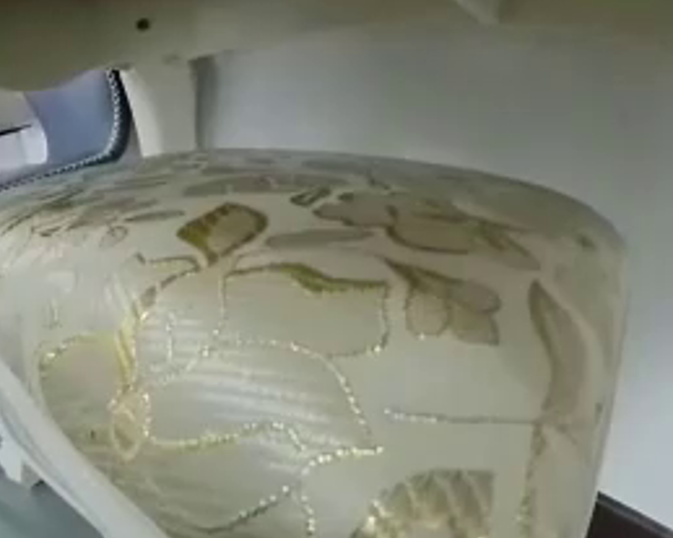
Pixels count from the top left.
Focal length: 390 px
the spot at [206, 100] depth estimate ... 65.2 cm
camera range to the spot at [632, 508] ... 32.6 cm
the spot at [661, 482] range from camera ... 30.6 cm
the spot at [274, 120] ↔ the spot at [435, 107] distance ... 22.8 cm
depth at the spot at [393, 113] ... 45.5 cm
